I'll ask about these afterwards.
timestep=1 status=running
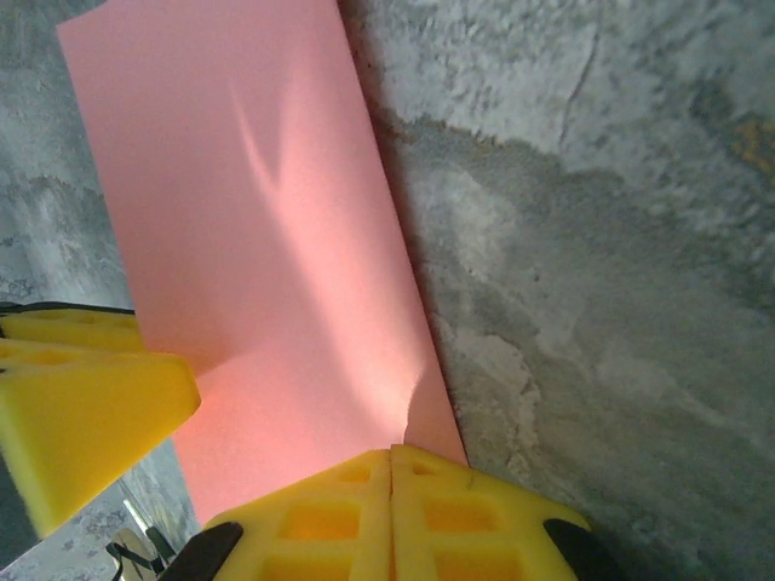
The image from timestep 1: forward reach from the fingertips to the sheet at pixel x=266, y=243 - 2.2 centimetres
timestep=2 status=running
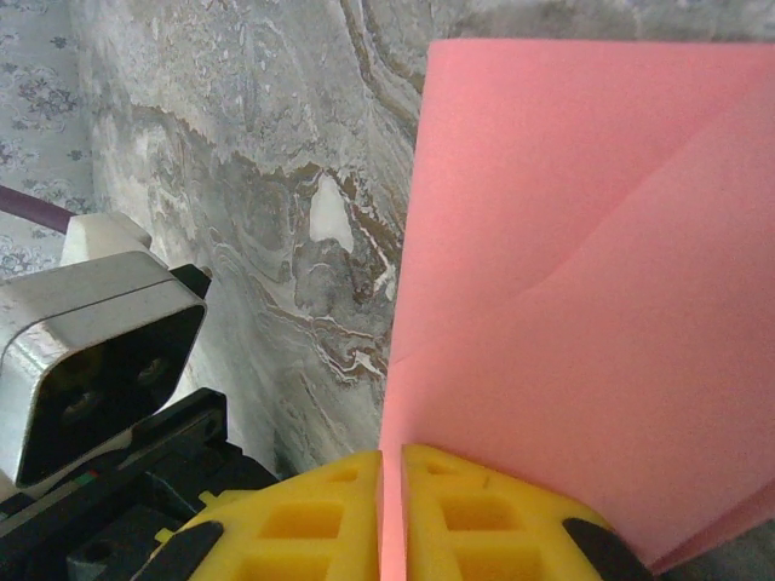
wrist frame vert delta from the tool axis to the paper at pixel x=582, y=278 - up: 4.7 centimetres
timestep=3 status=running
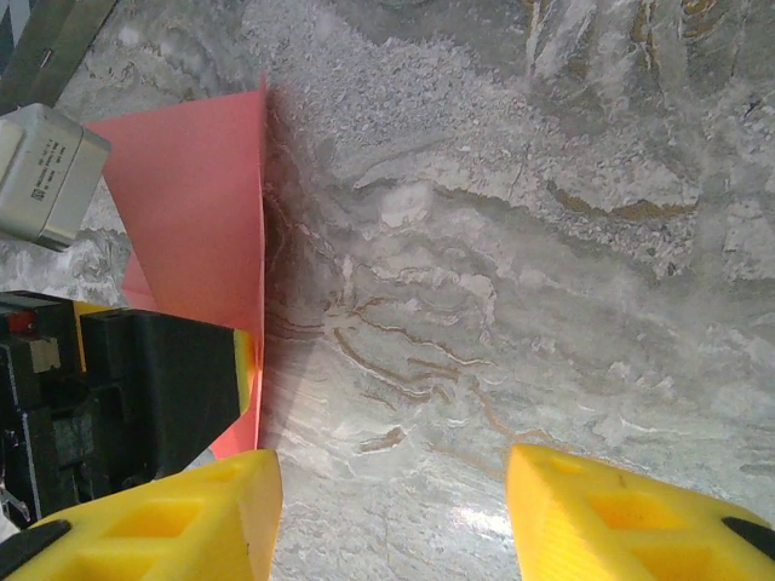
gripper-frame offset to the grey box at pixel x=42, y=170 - left: 10.8 centimetres, up: 4.4 centimetres, forward: 7.8 centimetres
